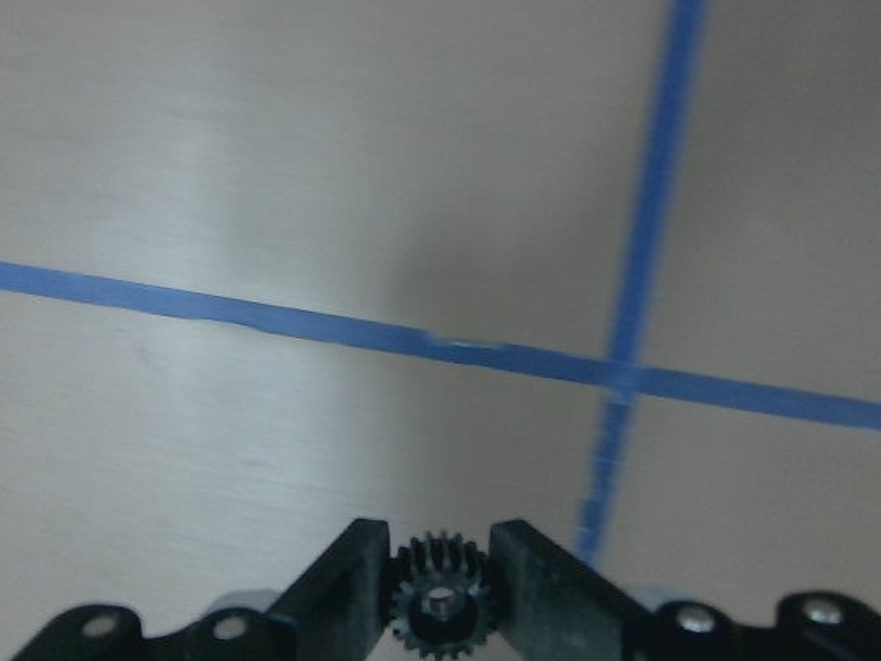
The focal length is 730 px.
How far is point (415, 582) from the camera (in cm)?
13.8
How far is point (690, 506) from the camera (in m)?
0.254
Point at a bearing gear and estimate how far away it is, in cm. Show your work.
Location: (443, 609)
Opposite edges: (393, 600), (489, 591)
Apparent span = sqrt((489 - 393)^2 + (600 - 591)^2) = 96 px
True span ≈ 1.8 cm
Depth = focal length * true span / apparent span = 730 * 1.8 / 96 = 13.7 cm
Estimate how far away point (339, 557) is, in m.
0.132
